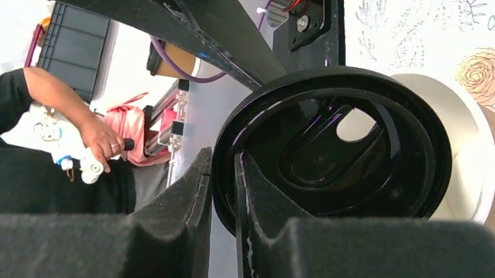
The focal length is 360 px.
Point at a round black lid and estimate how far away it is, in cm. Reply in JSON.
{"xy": [337, 150], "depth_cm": 15.0}
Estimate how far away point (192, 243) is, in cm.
7.1
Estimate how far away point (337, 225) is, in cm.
3.3
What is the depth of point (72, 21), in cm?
227.1
